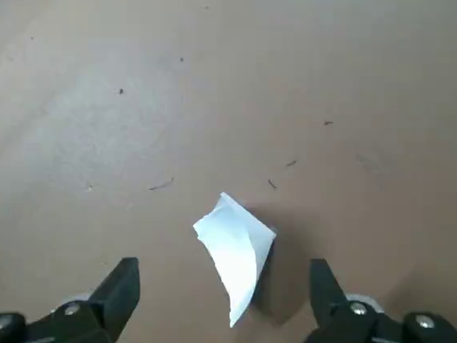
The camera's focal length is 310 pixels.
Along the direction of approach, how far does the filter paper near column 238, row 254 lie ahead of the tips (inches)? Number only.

1.1

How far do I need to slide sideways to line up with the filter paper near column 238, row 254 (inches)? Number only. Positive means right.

0.2

